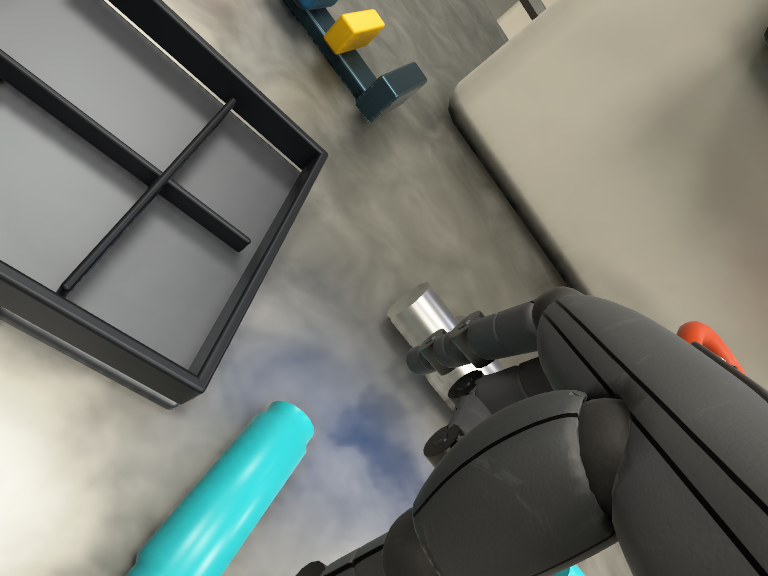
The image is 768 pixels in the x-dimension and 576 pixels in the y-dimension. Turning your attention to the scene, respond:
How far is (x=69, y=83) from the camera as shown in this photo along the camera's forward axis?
0.234 metres

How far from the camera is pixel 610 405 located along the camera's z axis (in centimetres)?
7.6

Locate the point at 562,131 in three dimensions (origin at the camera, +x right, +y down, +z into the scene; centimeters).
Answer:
(18.0, -15.7, 48.8)

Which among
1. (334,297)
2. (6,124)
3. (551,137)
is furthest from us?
(551,137)

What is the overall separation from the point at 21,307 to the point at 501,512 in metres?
0.179

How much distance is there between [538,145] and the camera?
0.504m

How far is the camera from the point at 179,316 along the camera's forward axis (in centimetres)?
22.6

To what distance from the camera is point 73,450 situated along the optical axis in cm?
18.4

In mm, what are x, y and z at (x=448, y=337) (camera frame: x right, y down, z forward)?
(21, 16, 159)

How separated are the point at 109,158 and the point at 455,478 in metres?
0.230

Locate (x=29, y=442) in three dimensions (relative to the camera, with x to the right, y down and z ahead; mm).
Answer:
(-129, 56, 176)

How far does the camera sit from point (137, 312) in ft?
0.700

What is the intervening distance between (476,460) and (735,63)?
481 millimetres

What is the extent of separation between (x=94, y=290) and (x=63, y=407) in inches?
1.90

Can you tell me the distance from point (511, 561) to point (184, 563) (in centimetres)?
14.0

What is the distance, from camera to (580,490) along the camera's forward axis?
7.0 centimetres

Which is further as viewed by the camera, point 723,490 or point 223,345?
point 223,345

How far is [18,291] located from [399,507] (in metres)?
0.217

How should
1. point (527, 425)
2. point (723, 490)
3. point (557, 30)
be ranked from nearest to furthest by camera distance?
point (723, 490), point (527, 425), point (557, 30)

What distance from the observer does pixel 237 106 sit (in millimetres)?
295

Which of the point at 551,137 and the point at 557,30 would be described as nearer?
the point at 557,30

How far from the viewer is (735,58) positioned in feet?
1.327

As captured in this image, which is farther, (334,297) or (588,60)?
(588,60)
